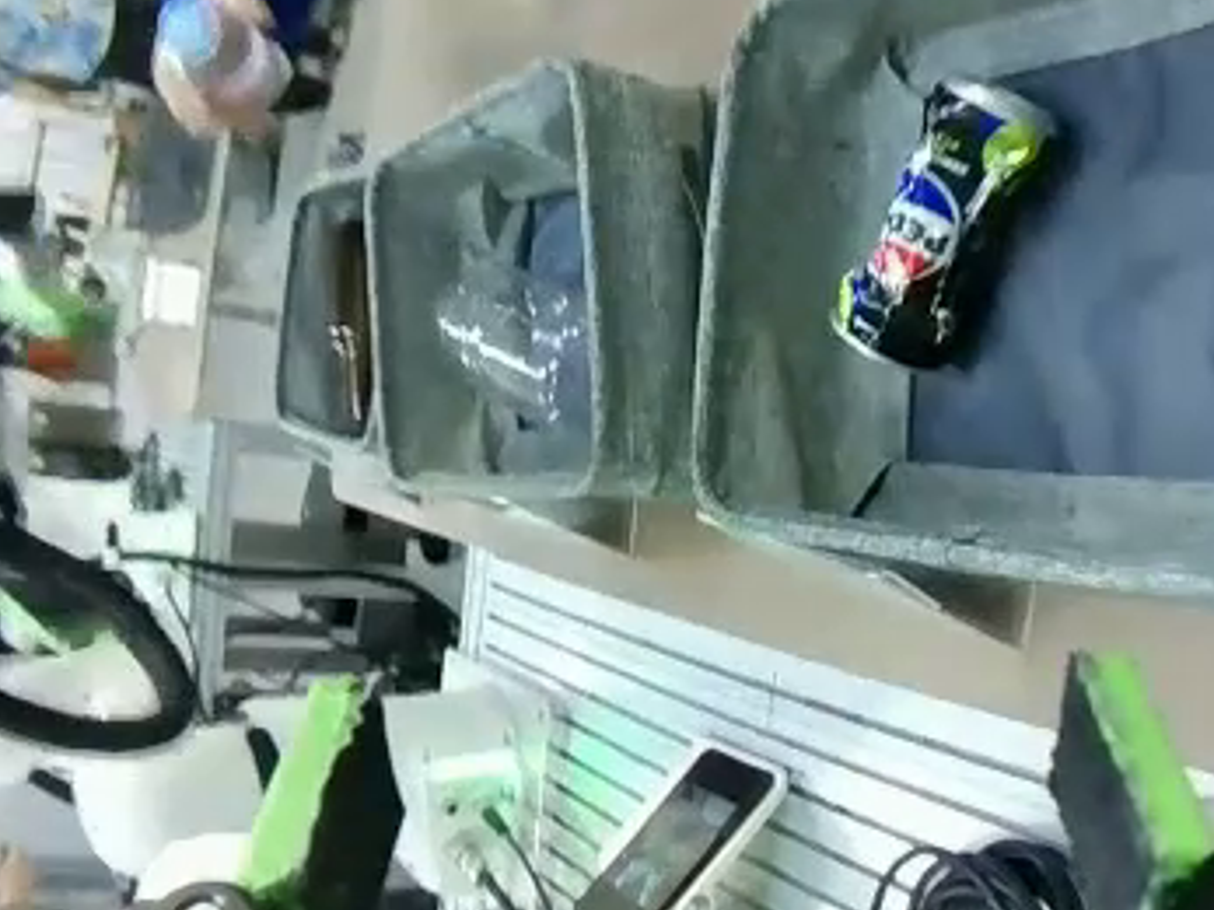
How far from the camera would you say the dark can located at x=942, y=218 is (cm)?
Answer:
I'd say 46.9cm.
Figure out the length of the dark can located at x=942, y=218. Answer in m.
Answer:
That's around 0.113m.
